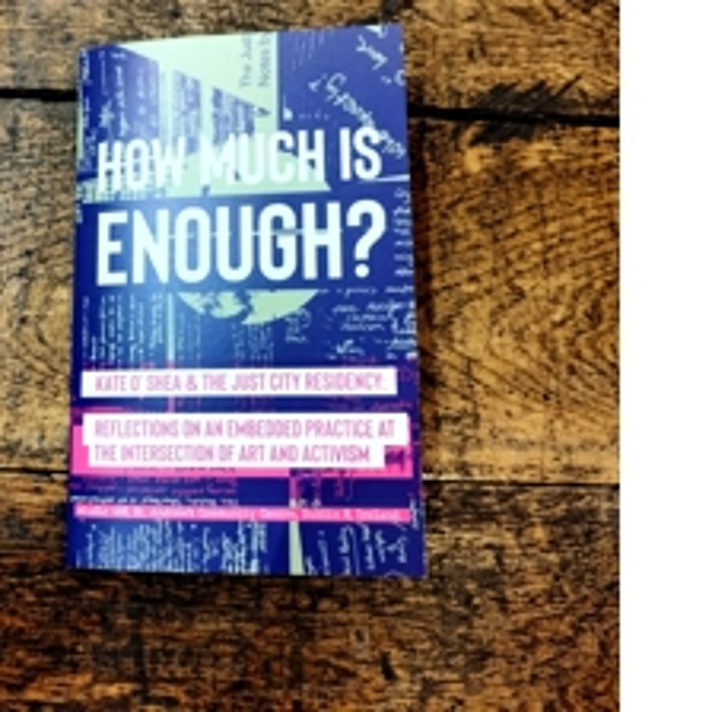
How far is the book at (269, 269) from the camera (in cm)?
29.1
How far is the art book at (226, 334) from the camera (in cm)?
29.1
